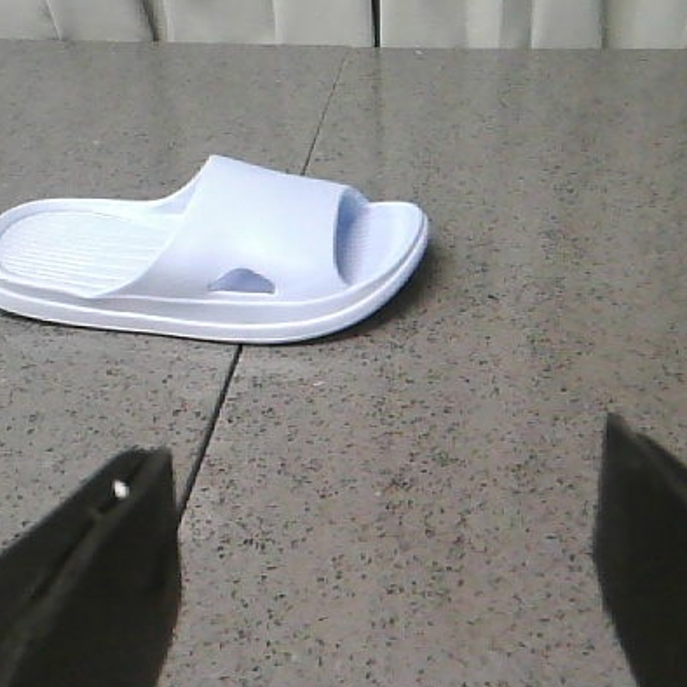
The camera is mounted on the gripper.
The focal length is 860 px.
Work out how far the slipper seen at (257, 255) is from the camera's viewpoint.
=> 41.6 cm.
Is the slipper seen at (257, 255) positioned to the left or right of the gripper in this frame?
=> Left.
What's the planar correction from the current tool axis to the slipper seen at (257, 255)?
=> Left 5.8 cm, down 6.8 cm.
